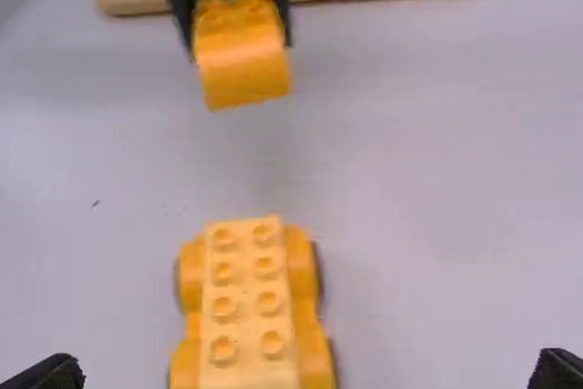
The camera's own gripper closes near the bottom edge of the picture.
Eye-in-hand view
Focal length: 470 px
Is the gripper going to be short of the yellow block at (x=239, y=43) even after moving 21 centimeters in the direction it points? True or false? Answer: False.
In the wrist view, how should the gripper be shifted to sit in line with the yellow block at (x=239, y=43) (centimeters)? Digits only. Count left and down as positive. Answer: 2.5, -5.1
